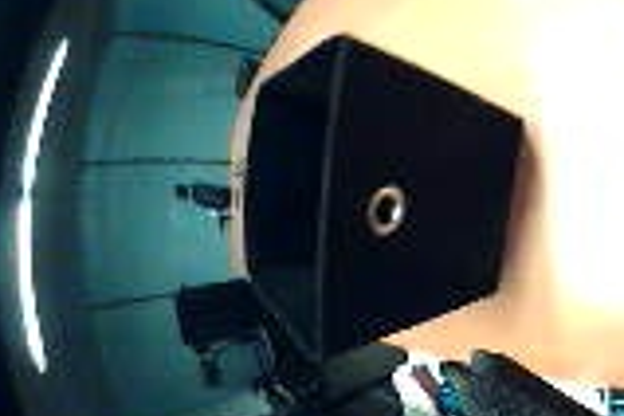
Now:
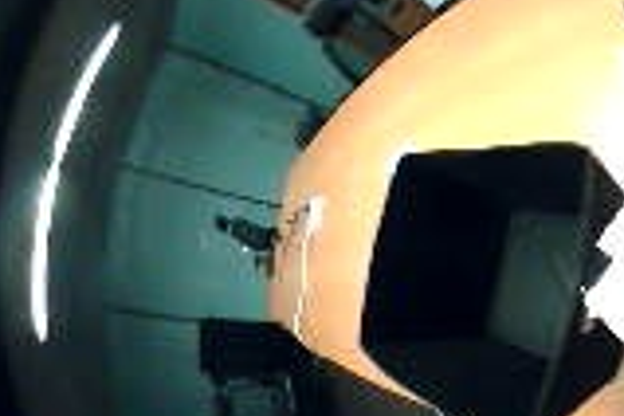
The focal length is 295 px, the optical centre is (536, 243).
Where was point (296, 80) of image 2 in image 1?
[236, 32]
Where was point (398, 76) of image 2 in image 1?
[315, 8]
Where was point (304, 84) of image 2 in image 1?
[244, 34]
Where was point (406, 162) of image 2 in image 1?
[264, 92]
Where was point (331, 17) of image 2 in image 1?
out of view
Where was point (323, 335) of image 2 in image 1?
hidden
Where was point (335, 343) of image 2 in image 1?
hidden
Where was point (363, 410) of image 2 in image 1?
hidden
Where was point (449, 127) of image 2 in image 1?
hidden
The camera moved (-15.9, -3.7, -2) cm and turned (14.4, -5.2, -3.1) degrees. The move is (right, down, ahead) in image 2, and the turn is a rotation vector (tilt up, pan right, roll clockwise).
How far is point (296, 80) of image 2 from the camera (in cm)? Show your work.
Same point in image 1: (236, 32)
Lens distortion: too large to triangulate
Estimated depth ≈ 329.9 cm
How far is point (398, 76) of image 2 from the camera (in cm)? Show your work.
Same point in image 1: (315, 8)
Lens distortion: too large to triangulate
Estimated depth ≈ 108.8 cm
